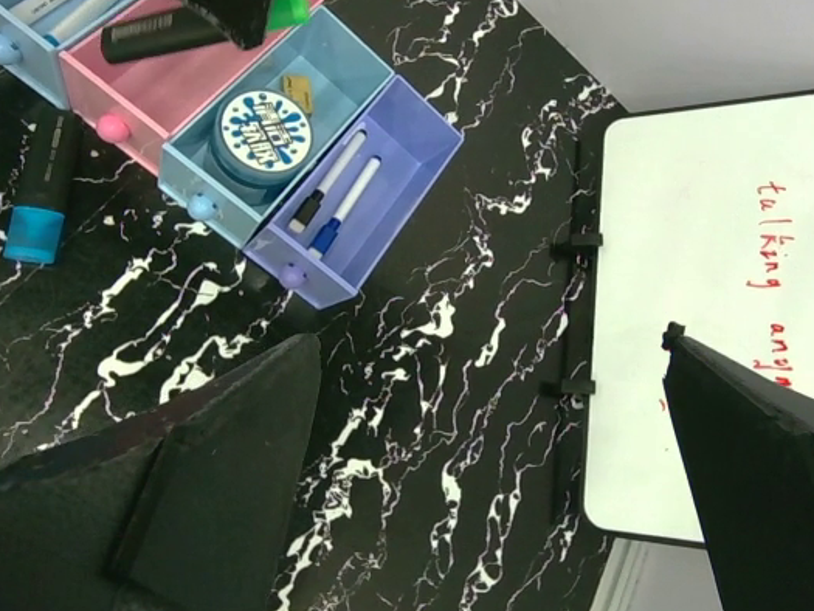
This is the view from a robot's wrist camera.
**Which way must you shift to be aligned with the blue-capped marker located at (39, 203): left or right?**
left

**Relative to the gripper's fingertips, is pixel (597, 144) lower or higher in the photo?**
higher

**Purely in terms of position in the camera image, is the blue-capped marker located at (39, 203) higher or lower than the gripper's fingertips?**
higher

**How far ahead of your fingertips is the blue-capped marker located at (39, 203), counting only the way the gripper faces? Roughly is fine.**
about 0.20 meters

